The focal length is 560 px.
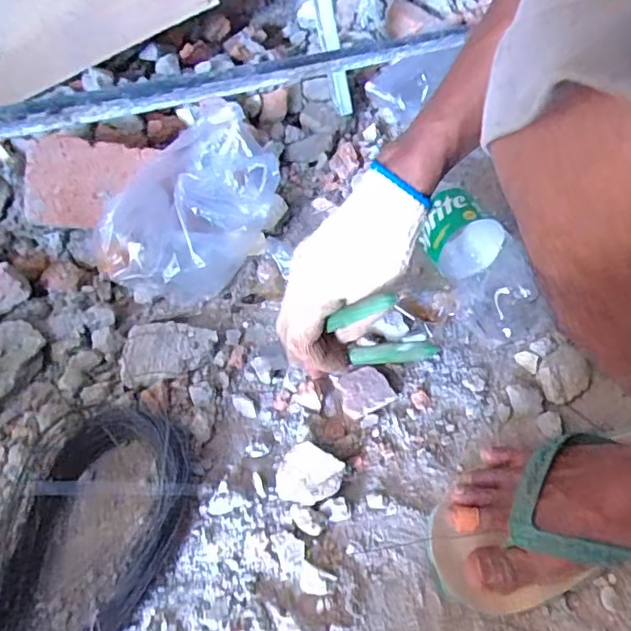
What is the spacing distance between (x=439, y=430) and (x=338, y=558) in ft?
0.499

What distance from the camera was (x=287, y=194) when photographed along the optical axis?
78.2 centimetres

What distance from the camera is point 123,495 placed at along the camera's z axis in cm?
50.3

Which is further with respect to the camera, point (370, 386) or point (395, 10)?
point (395, 10)

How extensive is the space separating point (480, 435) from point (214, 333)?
290 mm

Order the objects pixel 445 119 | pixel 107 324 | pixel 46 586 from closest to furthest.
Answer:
1. pixel 445 119
2. pixel 46 586
3. pixel 107 324

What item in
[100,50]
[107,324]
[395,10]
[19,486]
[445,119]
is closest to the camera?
[445,119]

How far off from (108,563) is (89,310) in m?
0.278

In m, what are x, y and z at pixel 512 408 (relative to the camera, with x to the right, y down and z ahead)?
(0.188, 0.089, 0.536)

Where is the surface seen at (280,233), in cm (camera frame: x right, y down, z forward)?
(-4.5, -10.7, 73.0)

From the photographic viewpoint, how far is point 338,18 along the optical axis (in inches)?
41.78

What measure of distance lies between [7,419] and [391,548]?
0.381m

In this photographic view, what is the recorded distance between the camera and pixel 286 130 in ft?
2.655

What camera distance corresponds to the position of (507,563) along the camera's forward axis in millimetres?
415

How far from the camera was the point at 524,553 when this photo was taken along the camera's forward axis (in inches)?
16.40

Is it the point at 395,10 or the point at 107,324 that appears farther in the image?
the point at 395,10

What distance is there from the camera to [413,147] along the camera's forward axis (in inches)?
15.74

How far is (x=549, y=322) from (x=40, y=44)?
696 mm

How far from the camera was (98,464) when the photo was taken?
20.36 inches

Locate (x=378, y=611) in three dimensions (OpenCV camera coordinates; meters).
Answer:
(0.048, 0.226, 0.430)

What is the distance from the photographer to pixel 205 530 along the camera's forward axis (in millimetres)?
475

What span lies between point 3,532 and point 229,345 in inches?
10.46

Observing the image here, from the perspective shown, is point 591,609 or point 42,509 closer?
point 591,609
